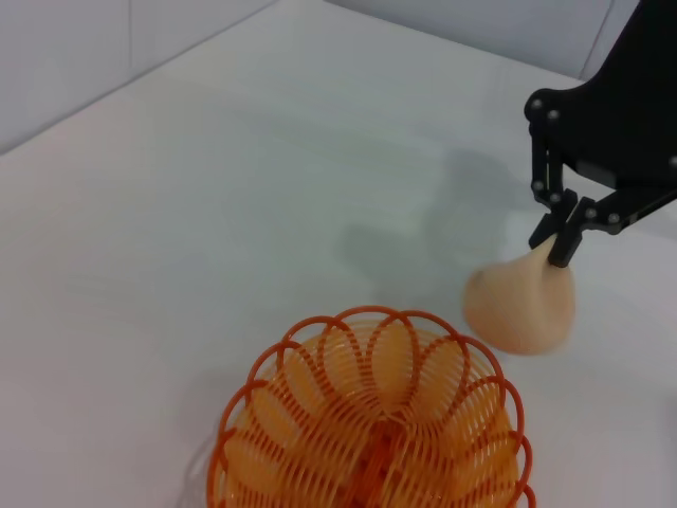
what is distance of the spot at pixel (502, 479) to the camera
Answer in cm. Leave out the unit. 30.2
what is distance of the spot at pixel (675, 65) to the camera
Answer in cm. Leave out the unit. 26.4
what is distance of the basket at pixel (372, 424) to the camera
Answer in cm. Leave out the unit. 32.7
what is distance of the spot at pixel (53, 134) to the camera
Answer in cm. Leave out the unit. 50.7
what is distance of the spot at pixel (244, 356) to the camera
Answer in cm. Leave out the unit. 37.3
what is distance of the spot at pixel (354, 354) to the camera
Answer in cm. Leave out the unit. 34.6
